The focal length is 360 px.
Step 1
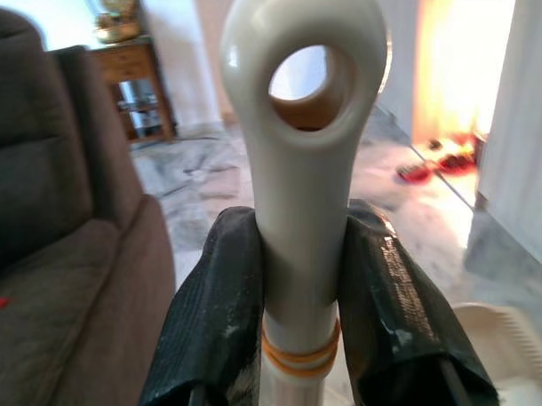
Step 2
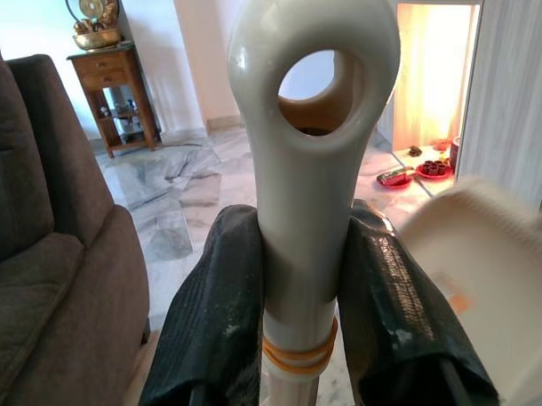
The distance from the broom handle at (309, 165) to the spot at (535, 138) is 1150 millimeters.
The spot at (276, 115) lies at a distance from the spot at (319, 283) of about 42 millimeters.
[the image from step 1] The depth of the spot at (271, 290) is 90 millimeters.
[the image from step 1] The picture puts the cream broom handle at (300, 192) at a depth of 70 millimeters.
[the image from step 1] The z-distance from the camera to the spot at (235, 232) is 76 millimeters.
